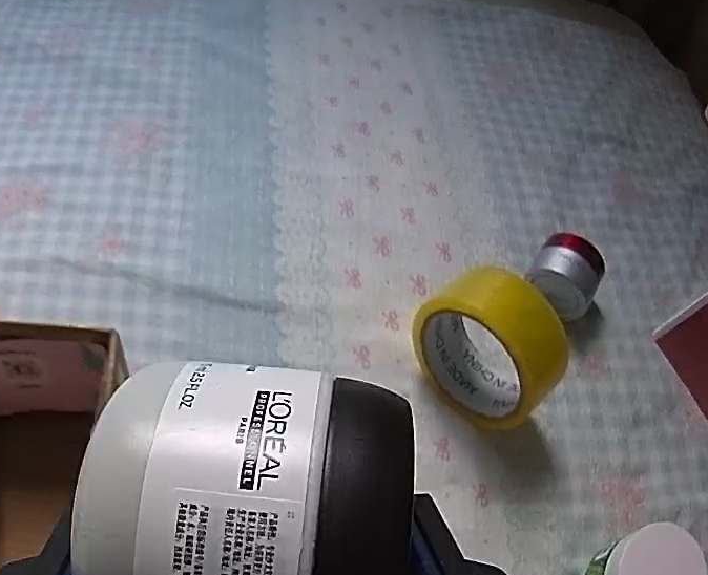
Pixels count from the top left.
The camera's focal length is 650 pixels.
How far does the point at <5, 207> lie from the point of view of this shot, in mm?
435 millimeters.
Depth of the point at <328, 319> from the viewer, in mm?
435 millimeters.
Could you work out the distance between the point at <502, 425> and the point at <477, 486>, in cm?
4.3 centimeters.
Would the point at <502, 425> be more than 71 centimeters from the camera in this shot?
No.
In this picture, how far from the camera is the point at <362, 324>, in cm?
43.8 centimeters.
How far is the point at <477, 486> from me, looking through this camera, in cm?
39.3 centimeters.
